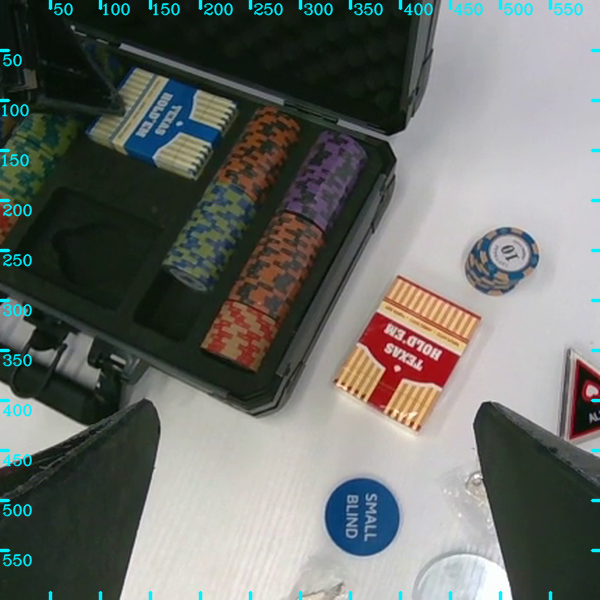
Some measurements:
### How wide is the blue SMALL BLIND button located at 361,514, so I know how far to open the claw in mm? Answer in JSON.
{"answer_mm": 49}

